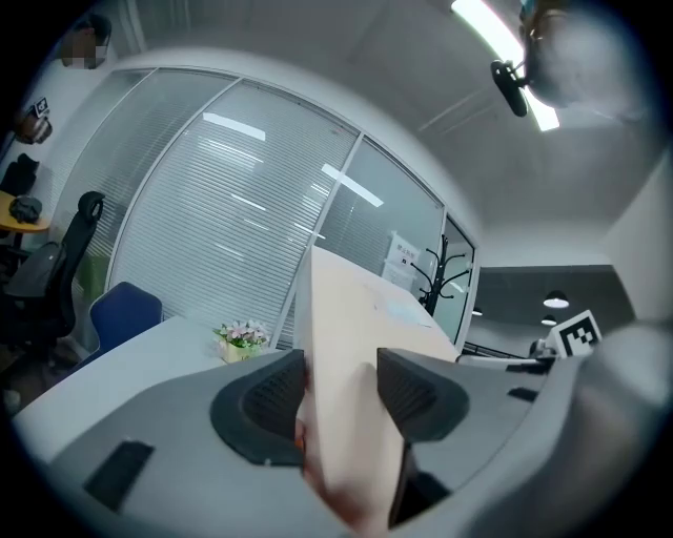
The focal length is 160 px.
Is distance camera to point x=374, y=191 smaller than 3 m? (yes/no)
yes

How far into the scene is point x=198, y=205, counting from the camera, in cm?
Point x=198, y=205 sits 63.5 cm from the camera.

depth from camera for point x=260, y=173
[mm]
The camera is separated from point x=260, y=173 by 761 mm.

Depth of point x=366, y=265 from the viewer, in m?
The depth of point x=366, y=265 is 1.020 m.

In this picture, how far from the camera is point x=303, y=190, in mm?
Point x=303, y=190 has a depth from the camera of 858 mm.

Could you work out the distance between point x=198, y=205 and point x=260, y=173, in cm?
Point x=198, y=205 and point x=260, y=173 sit about 37.8 cm from each other.

